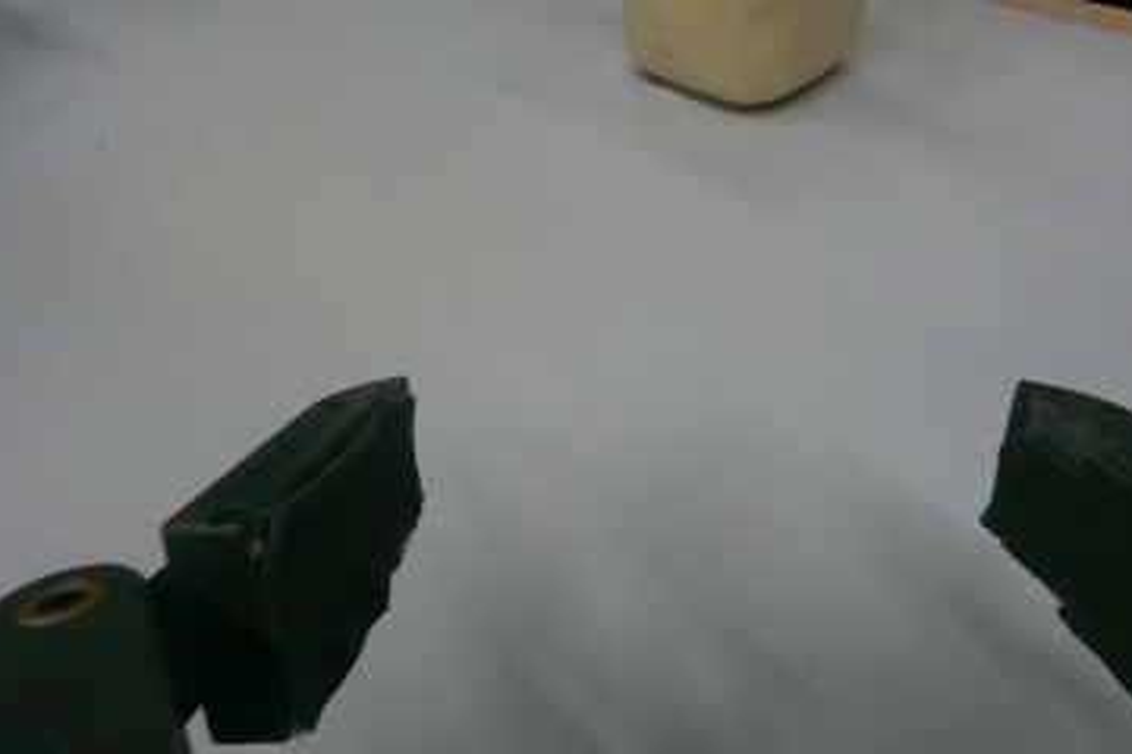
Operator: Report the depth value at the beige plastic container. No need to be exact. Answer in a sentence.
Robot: From the viewpoint of this photo, the beige plastic container is 26 cm away.
